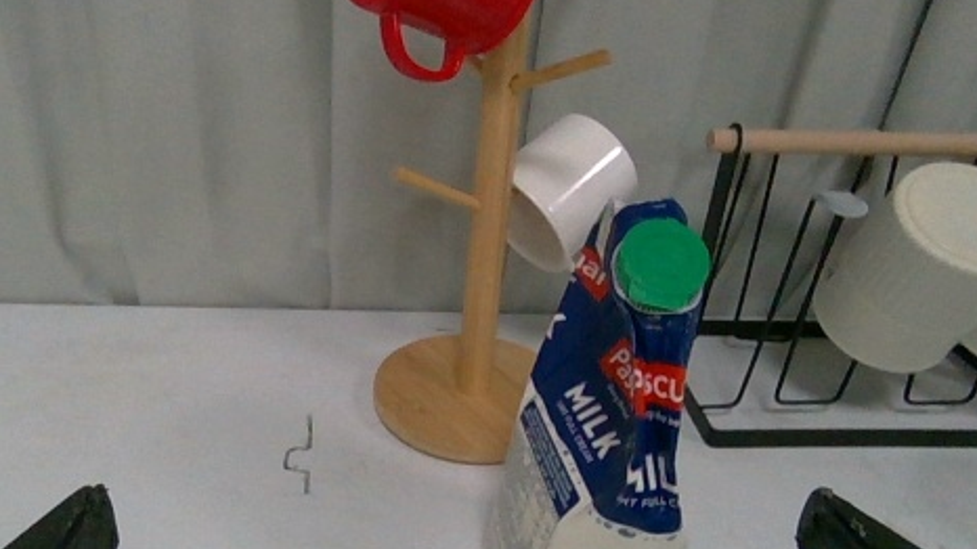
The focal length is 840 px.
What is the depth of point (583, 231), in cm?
47.7
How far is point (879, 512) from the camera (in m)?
0.467
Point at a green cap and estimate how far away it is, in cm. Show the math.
Pixel: (661, 269)
Opposite edges: (619, 245), (702, 286)
Size in pixels = √((702 - 619)² + (286 - 245)²) = 93 px
Physical size ≈ 3.0 cm
Distance = focal length · physical size / size in pixels = 840 · 3.0 / 93 = 27.1 cm
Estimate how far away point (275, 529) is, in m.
0.452
